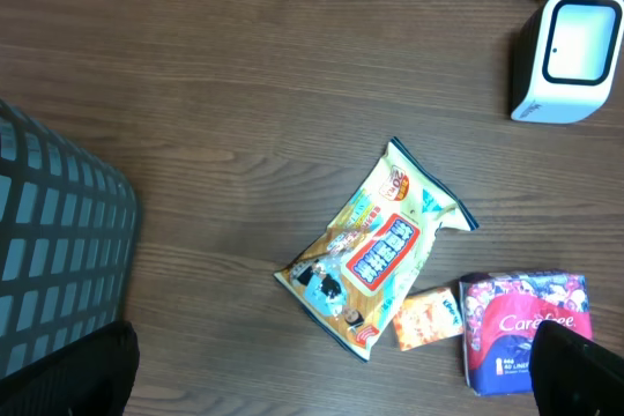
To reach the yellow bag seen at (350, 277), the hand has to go right.
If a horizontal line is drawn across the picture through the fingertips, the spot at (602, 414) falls below it.
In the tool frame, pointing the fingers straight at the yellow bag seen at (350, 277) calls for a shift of 2.5 cm right and 17.5 cm down.
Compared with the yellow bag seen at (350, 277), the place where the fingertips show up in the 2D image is lower.
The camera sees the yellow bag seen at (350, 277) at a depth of 40.8 cm.
